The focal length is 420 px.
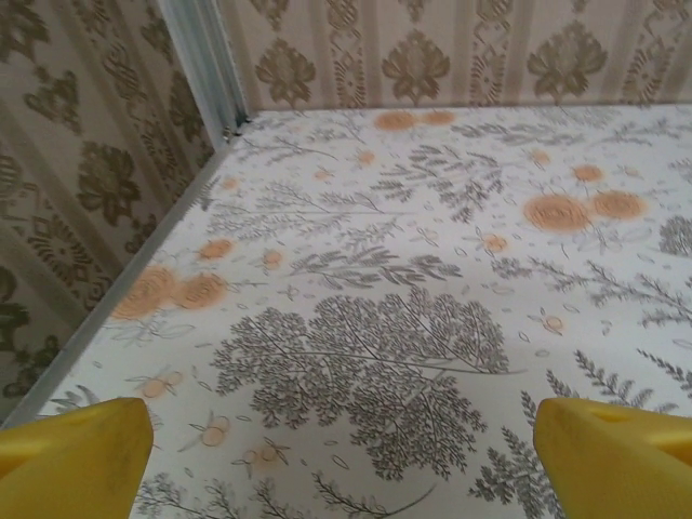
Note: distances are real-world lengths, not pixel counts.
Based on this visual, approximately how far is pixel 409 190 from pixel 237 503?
23.2 cm

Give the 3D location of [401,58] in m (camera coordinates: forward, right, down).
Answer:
(0.424, 0.053, -0.203)

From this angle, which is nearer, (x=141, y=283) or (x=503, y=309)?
(x=503, y=309)

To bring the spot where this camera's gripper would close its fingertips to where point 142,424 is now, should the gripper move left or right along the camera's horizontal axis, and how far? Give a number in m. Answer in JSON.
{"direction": "left", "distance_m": 0.045}

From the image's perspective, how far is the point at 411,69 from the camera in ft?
1.408

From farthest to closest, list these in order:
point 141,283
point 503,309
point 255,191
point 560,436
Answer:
point 255,191 → point 141,283 → point 503,309 → point 560,436

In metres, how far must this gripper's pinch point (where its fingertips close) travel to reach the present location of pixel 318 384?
0.127

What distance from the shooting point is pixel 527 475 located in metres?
0.174

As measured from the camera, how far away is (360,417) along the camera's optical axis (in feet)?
0.657

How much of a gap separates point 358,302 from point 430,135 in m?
0.196

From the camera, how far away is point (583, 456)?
8.2 centimetres

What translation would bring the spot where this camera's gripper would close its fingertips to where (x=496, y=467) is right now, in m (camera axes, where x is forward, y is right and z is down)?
(0.084, 0.061, 0.054)

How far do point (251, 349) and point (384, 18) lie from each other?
339mm

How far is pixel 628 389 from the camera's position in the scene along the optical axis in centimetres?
19.4

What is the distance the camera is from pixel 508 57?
401mm

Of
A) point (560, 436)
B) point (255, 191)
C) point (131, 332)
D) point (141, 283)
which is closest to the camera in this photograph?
point (560, 436)

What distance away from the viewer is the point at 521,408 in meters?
0.194

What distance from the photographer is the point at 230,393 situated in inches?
8.60

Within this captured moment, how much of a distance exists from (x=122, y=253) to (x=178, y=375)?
18.5 centimetres

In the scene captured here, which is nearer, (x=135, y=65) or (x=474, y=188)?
(x=474, y=188)

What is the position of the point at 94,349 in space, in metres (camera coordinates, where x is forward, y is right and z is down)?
(0.249, -0.152, 0.054)

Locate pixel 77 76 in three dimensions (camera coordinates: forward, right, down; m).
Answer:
(0.316, -0.206, -0.139)

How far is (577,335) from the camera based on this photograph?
0.710ft

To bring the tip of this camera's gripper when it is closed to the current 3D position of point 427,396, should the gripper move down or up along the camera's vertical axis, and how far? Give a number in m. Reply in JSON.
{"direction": "down", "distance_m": 0.032}

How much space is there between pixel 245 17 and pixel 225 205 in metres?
0.221

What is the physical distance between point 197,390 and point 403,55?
1.196 ft

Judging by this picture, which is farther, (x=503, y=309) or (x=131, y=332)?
(x=131, y=332)
